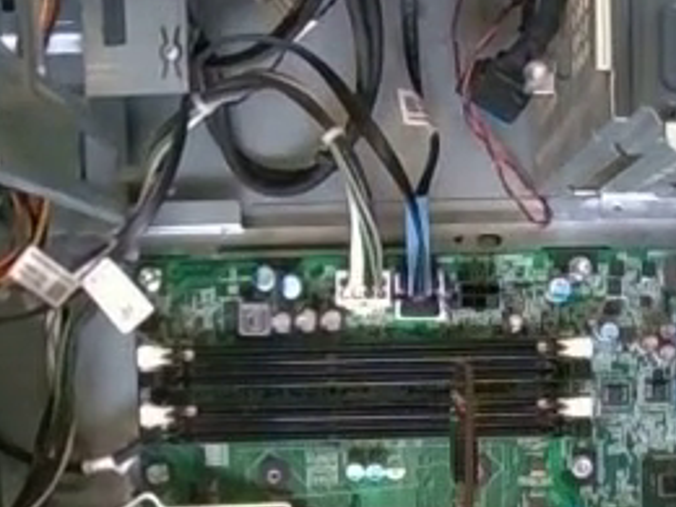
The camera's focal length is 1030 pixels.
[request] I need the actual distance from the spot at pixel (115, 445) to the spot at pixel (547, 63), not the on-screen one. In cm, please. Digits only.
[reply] 20.5
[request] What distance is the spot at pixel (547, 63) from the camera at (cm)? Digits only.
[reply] 31.9
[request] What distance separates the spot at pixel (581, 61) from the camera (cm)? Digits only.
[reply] 27.8
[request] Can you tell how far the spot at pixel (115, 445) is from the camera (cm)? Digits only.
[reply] 38.2
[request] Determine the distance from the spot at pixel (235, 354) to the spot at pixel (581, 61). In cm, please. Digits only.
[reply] 16.5
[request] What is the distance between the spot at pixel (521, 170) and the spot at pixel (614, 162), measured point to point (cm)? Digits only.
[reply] 8.6
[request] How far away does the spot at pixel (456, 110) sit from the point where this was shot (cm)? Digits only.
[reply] 38.3
